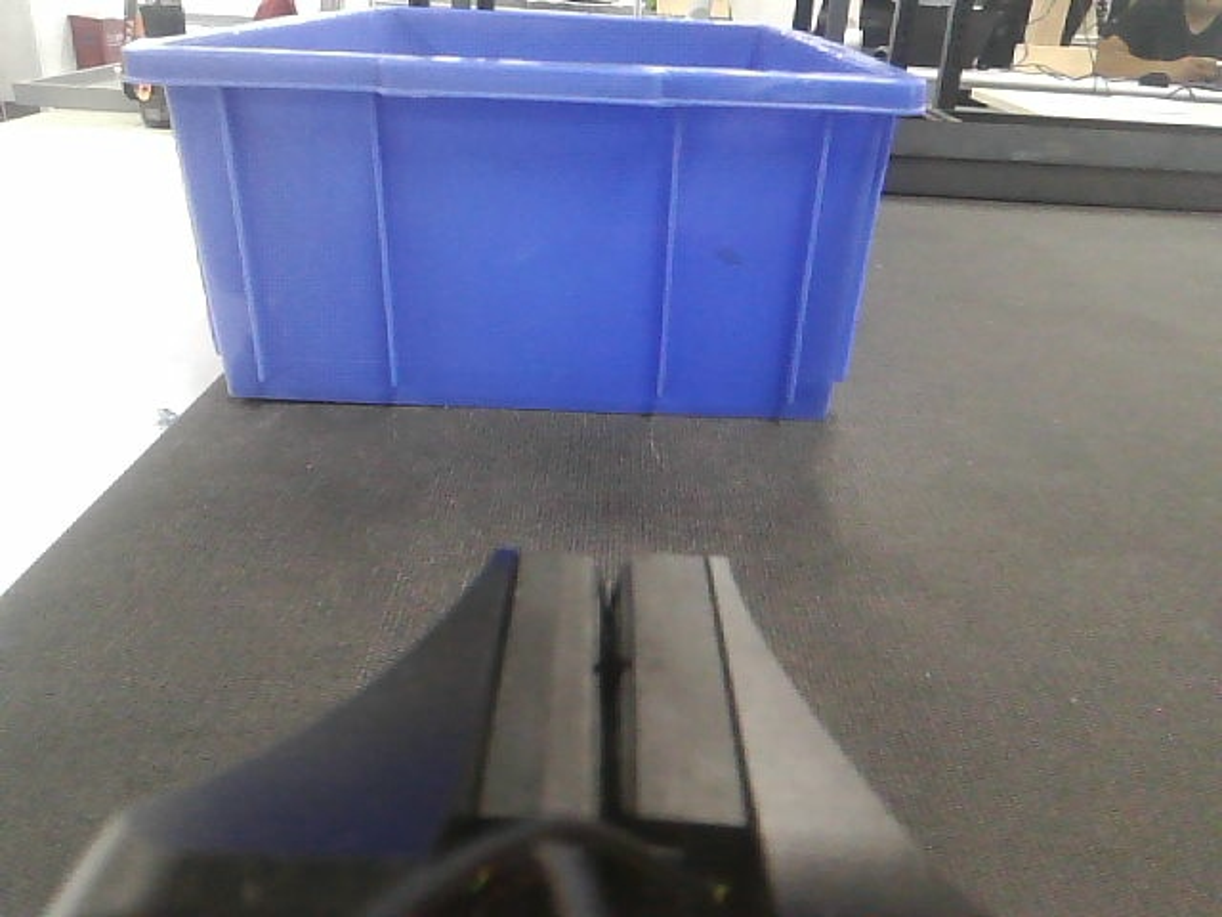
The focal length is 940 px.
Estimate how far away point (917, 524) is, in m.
0.404
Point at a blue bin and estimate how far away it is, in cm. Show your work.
Location: (478, 209)
Edges: (190, 197), (873, 222)
Size in pixels = √((873 - 190)² + (222 - 197)²) = 683 px
Actual size ≈ 32.0 cm
Distance = focal length × actual size / size in pixels = 940 × 32.0 / 683 = 44.0 cm
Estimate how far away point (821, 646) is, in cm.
32.7
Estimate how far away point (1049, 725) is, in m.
0.297
